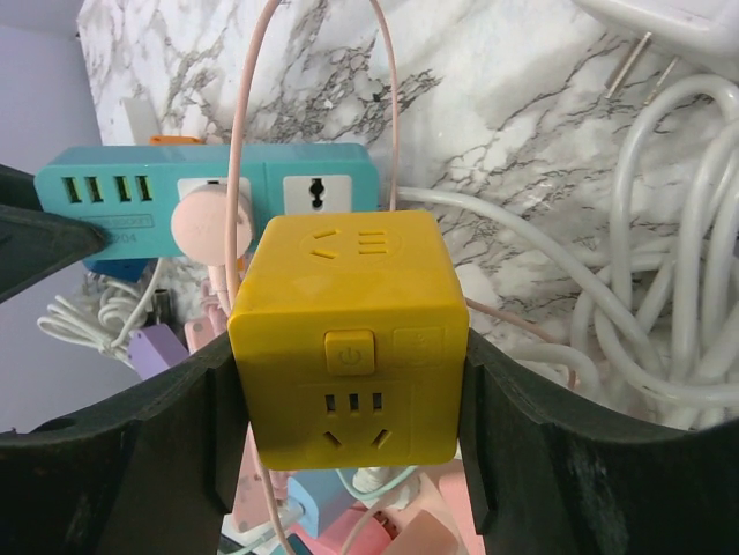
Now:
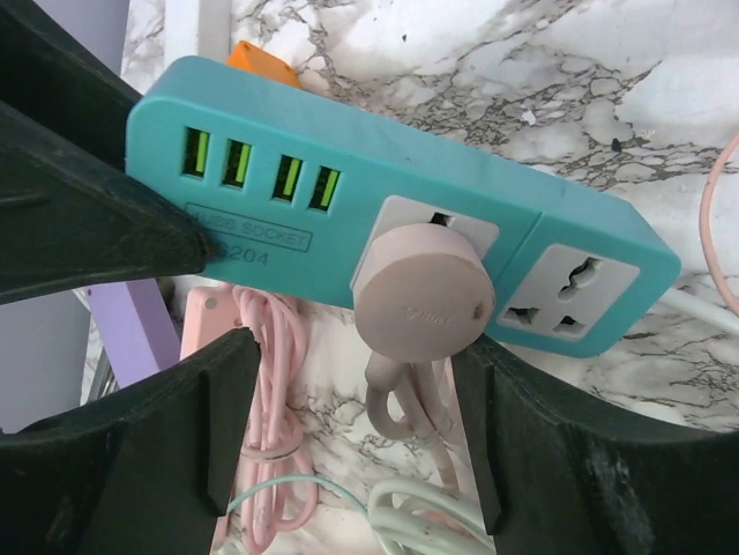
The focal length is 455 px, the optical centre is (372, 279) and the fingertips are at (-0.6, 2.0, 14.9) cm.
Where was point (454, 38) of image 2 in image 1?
[273, 71]
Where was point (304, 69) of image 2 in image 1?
[206, 136]
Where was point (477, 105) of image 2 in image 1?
[300, 111]
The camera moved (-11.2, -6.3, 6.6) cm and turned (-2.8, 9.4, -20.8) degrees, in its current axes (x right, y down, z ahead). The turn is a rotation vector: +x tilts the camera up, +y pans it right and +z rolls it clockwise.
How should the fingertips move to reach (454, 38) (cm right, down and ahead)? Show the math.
In image 1: (273, 71)
Lens distortion: small
With the camera's turn undone = (273, 71) rotated by (2.8, -9.4, 20.8) degrees = (281, -2)
Shift in x = 281 - 454 = -173 px
Pixels from centre = 281 - 372 = -91 px
Depth = (focal length * move right - pixels from centre * move ahead) / shift = (455 * (-11.2) - (-91) * 6.6) / (-173) = (-5096 - (-600.6)) / (-173) = -4495.4 / (-173) = 26.0 cm
Right of the camera = (x - centre x) * depth / focal length = (454 - 372) * 26.0 / 455 = 4.7 cm
Down from the camera = (y - centre y) * depth / focal length = (38 - 279) * 26.0 / 455 = -13.8 cm
Offset = (right, down, depth) - fingertips = (4.7, -13.8, 26.0) - (-0.6, 2.0, 14.9) = (5.3, -15.8, 11.1) cm
Between the fingers? no
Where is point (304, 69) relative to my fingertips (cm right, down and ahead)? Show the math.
In image 1: (206, 136)
Lens distortion: small
With the camera's turn undone = (206, 136) rotated by (2.8, -9.4, 20.8) degrees = (186, 32)
Shift in x = 186 - 304 = -118 px
Pixels from centre = 186 - 372 = -186 px
Depth = (focal length * move right - pixels from centre * move ahead) / shift = (455 * (-11.2) - (-186) * 6.6) / (-118) = (-5096 - (-1227.6)) / (-118) = -3868.4 / (-118) = 32.8 cm
Right of the camera = (x - centre x) * depth / focal length = (304 - 372) * 32.8 / 455 = -4.9 cm
Down from the camera = (y - centre y) * depth / focal length = (69 - 279) * 32.8 / 455 = -15.1 cm
Offset = (right, down, depth) - fingertips = (-4.9, -15.1, 32.8) - (-0.6, 2.0, 14.9) = (-4.3, -17.1, 17.9) cm
Between the fingers? no
